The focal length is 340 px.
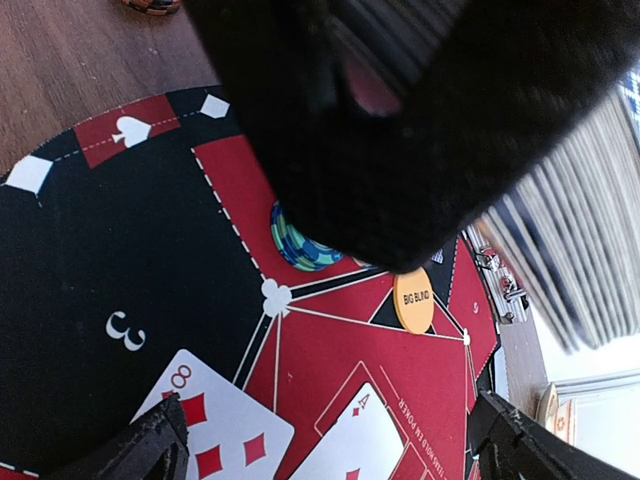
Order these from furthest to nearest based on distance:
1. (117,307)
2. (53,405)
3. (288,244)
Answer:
(288,244), (117,307), (53,405)

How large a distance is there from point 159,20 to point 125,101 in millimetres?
53

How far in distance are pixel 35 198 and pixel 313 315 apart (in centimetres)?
12.1

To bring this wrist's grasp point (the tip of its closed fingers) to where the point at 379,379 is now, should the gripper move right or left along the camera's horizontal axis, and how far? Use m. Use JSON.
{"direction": "right", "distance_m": 0.028}

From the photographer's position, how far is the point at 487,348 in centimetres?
30.9

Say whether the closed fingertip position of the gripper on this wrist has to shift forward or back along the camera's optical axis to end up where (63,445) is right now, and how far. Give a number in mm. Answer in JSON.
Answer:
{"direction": "back", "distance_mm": 27}

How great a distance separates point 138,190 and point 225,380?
74 mm

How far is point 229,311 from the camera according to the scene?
12.1 cm

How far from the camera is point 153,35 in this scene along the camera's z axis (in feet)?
0.401

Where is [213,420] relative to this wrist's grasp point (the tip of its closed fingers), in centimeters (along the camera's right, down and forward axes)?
(-4.1, 1.0, 1.1)

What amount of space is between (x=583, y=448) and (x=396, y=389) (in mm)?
674

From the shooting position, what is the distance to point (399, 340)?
197mm

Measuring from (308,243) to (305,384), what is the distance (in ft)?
0.202

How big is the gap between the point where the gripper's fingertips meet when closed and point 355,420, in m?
0.071

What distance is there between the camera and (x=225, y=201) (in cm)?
13.2

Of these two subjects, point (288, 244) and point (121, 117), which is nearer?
point (121, 117)

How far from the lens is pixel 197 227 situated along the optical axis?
0.120 m

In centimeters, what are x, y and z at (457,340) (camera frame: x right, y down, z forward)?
(10.9, 8.5, 25.7)

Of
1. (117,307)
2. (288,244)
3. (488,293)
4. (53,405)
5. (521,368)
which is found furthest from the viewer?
(521,368)

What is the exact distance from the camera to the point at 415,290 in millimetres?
216

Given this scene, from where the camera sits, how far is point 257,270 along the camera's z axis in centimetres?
13.5

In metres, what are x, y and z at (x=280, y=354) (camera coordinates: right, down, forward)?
(-0.018, 0.048, 0.132)

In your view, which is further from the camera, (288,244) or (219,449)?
(288,244)

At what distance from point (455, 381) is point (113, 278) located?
9.80 inches

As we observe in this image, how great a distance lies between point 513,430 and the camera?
0.067m

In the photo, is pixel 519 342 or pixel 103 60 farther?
pixel 519 342

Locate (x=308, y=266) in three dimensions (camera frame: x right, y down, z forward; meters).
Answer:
(-0.007, 0.013, 0.150)
